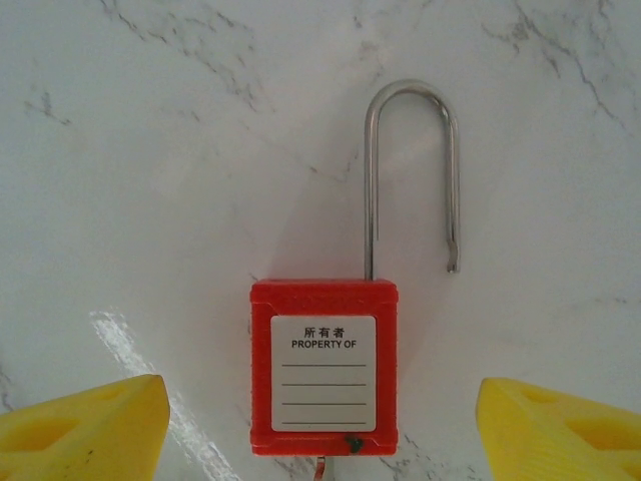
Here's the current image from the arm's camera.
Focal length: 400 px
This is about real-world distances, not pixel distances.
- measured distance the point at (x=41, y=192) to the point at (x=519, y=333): 15.5 cm
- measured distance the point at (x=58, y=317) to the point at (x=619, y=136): 18.4 cm
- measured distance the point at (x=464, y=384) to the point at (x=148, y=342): 9.9 cm
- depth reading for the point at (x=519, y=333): 12.3 cm
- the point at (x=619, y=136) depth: 12.1 cm
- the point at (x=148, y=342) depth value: 12.2 cm
